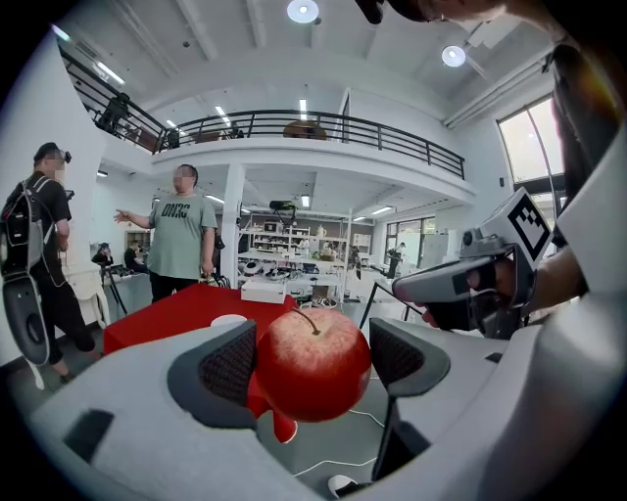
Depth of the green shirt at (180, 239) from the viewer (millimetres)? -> 992 millimetres
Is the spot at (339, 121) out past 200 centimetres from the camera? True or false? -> True
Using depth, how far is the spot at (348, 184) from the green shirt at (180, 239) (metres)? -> 3.631 metres
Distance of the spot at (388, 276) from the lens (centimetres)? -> 470.4 centimetres
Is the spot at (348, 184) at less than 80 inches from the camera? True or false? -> False
